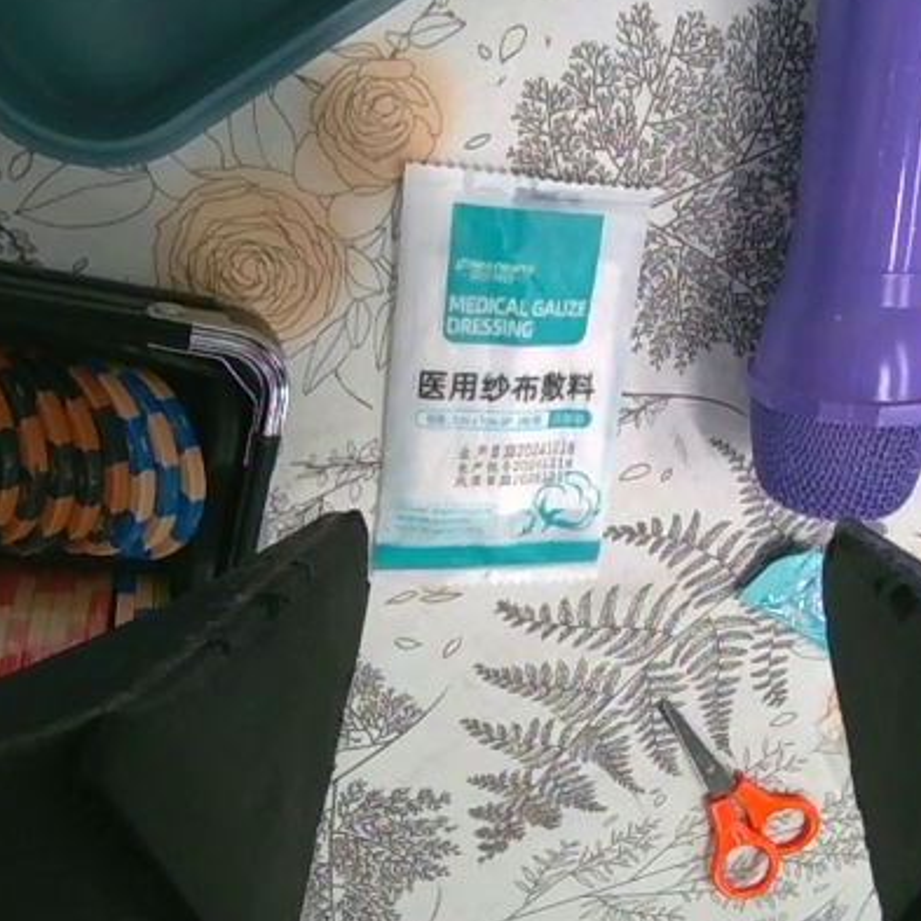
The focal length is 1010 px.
How wide is the gauze sachet, for grasping purposes? ~58 mm
how long is the thing, the gauze sachet ~102 mm
Report the depth value at the purple plastic torch-shaped cylinder. ~228 mm
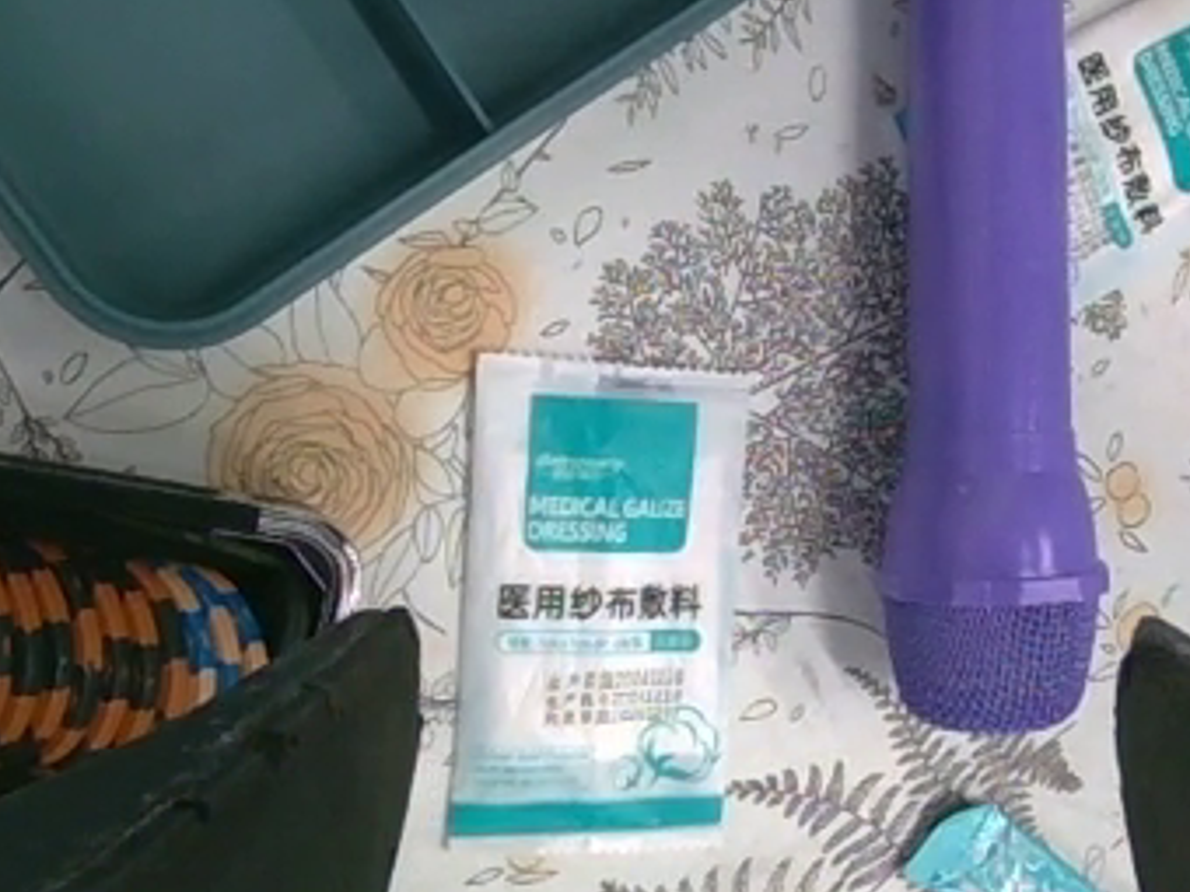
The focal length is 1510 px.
Report the depth value at the purple plastic torch-shaped cylinder. ~303 mm
